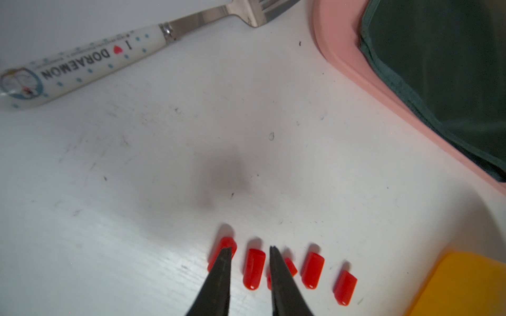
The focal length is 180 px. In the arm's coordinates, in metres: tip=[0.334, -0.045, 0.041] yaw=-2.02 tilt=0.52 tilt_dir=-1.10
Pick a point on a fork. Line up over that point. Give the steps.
Fork: pixel (58, 69)
Where the gripper would land: (237, 229)
Offset right in the picture: about -0.087 m
Offset up in the picture: about 0.088 m
Picture right, in the arm's axes = (cos(yaw), sin(yaw)) = (cos(-2.02), sin(-2.02)) = (-0.434, -0.901)
Picture up, in the arm's axes = (-sin(yaw), cos(yaw)) = (0.901, -0.434)
Move = offset right * picture right + offset up * picture up = -0.087 * (-0.434, -0.901) + 0.088 * (0.901, -0.434) = (0.117, 0.040) m
Goal = tip + move = (0.334, -0.045) + (0.117, 0.040) = (0.451, -0.005) m
Length of the move = sqrt(0.117^2 + 0.040^2) = 0.124 m
Already lined up (within 0.02 m)? 0.124 >= 0.02, so no
